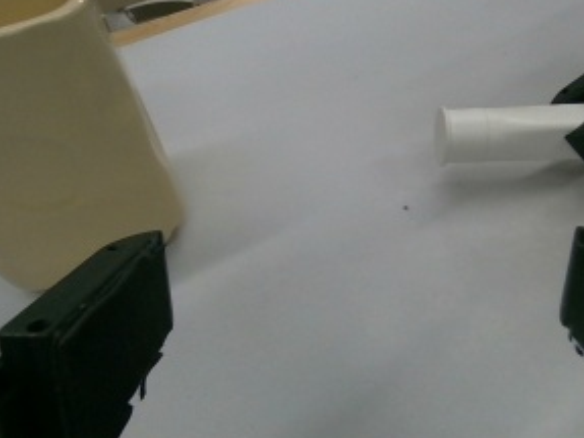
1. What is the depth value of point (466, 322), in centimeters? Just the number.
16.7
2. Could you estimate how far the stick at (513, 133) is from the camera, in centimeters? Just the number.
18.5
3. For the log: distance between point (338, 17) and point (117, 180), in centimeters? Just the number.
27.0
4. Give me the range from the camera to the cup at (19, 121). Answer in centimeters. Just the number.
14.8
5. Which one is closer to the lens, point (3, 314) or point (338, 17), in this image?
point (3, 314)
6. dist the stick at (513, 133) to point (466, 322), in centimeters? Just the number.
8.4
